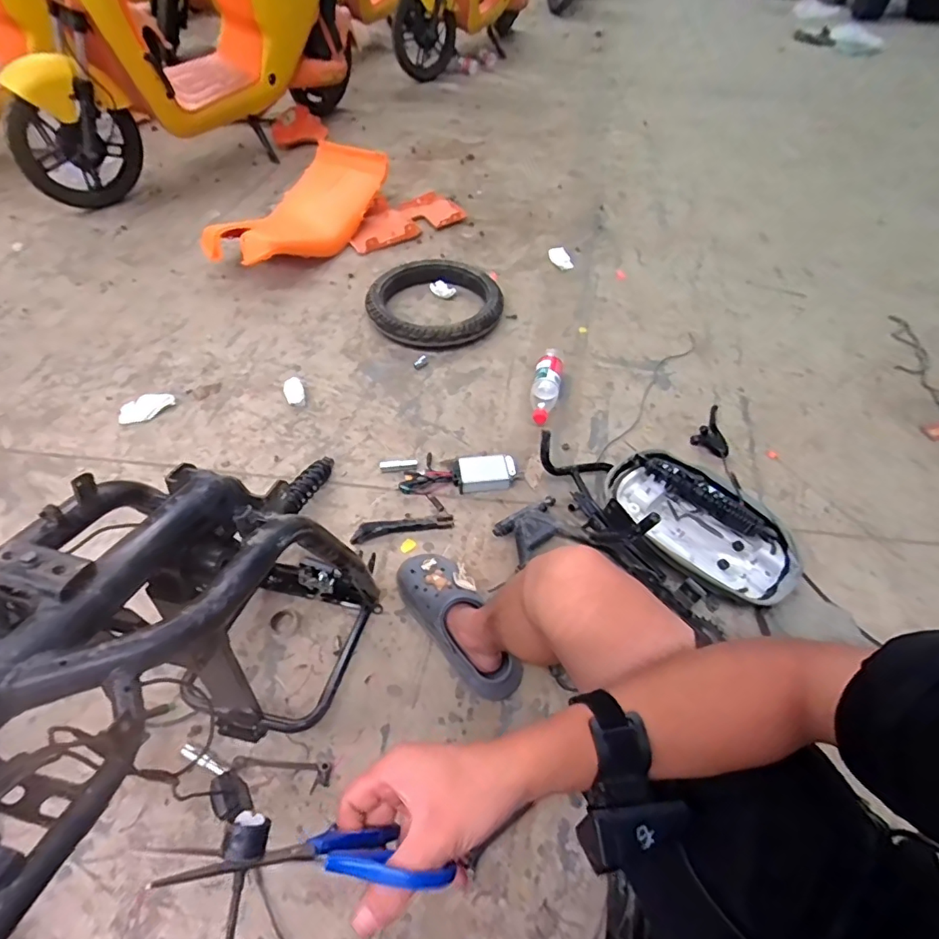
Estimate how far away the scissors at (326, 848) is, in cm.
27.0
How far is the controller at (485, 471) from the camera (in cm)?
105.3
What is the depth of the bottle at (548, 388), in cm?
121.0
